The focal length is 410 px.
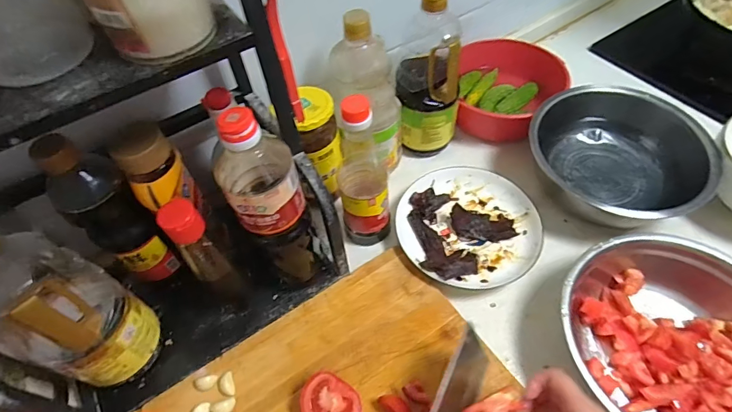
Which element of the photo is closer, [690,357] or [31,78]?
[31,78]

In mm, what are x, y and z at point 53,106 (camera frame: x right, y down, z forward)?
(-219, -70, 290)

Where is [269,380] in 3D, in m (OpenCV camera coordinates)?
(-0.116, 0.209, 0.496)

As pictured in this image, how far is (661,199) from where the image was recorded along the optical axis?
2.005 ft

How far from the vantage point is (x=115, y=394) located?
0.49 metres

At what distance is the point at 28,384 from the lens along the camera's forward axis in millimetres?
453

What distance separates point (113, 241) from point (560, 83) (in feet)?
2.33

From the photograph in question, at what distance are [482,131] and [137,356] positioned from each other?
587mm

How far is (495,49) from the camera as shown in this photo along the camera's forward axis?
786 millimetres

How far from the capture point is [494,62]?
0.80m

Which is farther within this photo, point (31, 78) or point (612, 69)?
point (612, 69)

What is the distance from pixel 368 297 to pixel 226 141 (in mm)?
289

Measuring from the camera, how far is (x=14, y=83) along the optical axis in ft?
0.99

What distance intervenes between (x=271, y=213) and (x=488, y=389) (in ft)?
1.06

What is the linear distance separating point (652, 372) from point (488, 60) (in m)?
0.58

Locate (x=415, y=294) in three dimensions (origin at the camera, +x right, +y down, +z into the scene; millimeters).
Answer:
(66, 117, 548)

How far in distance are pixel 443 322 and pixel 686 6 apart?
2.396ft

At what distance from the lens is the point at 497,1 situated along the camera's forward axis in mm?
824

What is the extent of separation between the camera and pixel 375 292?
1.806 ft

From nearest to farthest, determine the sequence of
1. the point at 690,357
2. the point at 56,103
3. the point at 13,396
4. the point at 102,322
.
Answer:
the point at 56,103, the point at 13,396, the point at 102,322, the point at 690,357

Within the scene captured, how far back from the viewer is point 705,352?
1.524ft

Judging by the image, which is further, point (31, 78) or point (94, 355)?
point (94, 355)

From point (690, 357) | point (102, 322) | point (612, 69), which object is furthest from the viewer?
point (612, 69)
